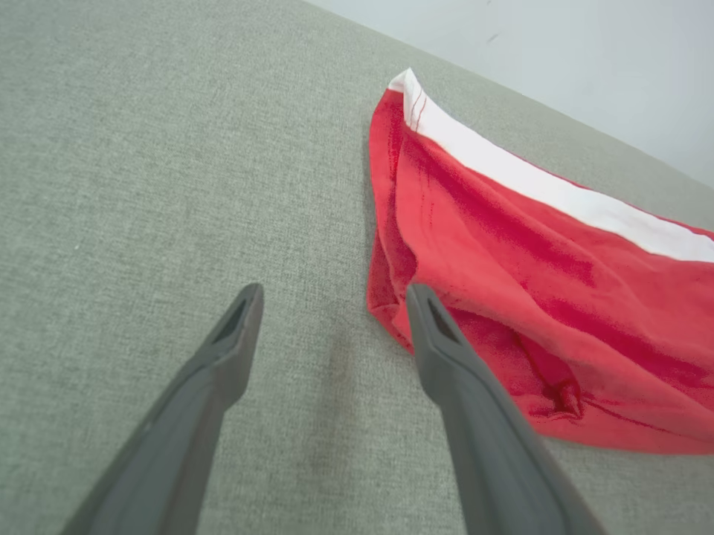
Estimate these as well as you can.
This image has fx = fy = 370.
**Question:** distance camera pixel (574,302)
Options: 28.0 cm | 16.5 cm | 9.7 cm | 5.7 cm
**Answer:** 16.5 cm

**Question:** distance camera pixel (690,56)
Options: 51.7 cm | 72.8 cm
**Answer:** 51.7 cm

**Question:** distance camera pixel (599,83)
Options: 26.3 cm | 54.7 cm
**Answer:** 54.7 cm

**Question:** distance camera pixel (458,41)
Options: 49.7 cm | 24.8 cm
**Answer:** 49.7 cm

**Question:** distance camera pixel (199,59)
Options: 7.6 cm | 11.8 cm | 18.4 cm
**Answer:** 18.4 cm

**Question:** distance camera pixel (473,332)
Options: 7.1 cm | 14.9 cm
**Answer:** 14.9 cm

